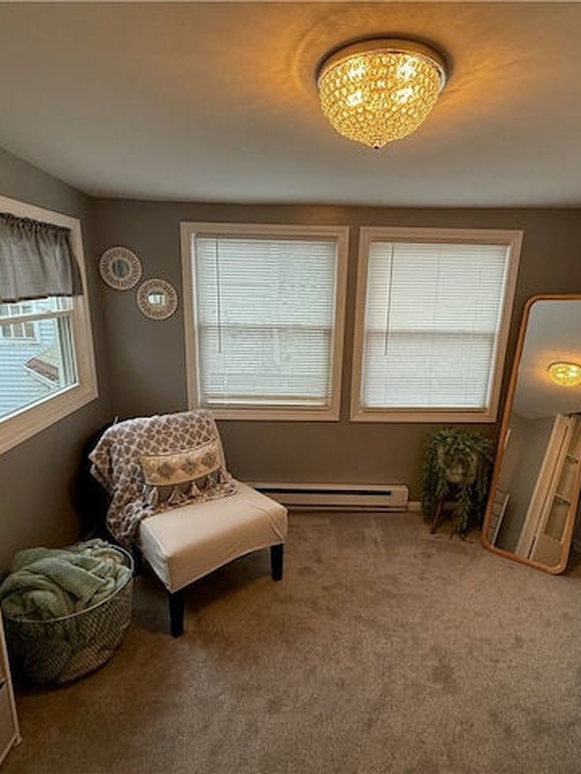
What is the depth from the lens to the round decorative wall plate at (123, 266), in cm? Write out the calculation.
Edge pixels: (120, 246), (120, 291)
True span across the line of sight ≈ 30.3 cm
Apparent span = 291 - 246 = 45 px
Focal length ≈ 400 px
Depth = focal length × true span / apparent span = 400 × 30.3 / 45 = 269.3 cm
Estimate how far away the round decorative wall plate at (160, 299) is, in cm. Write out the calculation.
Edge pixels: (157, 278), (157, 321)
True span across the line of sight ≈ 29.3 cm
Apparent span = 321 - 278 = 43 px
Depth = focal length × true span / apparent span = 400 × 29.3 / 43 = 272.6 cm
